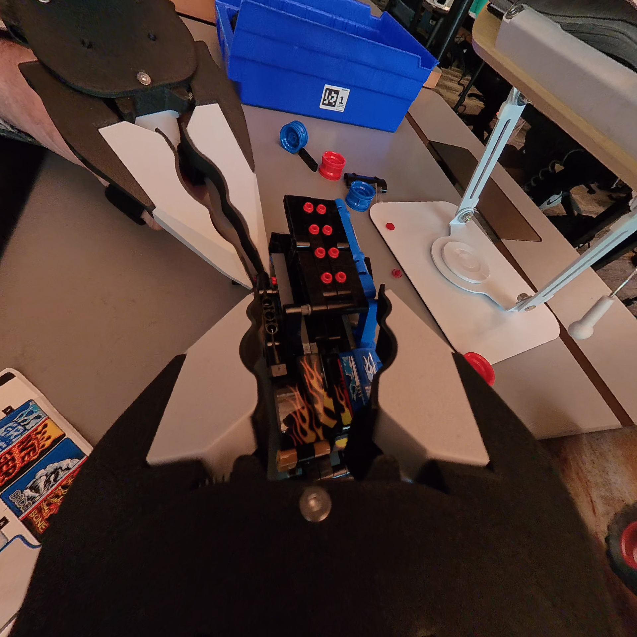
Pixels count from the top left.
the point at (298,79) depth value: 36.8 centimetres.
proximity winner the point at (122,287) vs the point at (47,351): The point at (47,351).
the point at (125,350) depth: 17.5 centimetres.
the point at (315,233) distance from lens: 15.2 centimetres.
